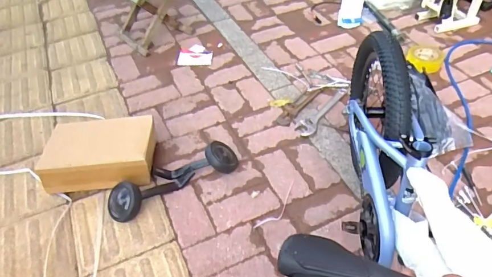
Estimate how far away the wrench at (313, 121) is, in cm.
131.4
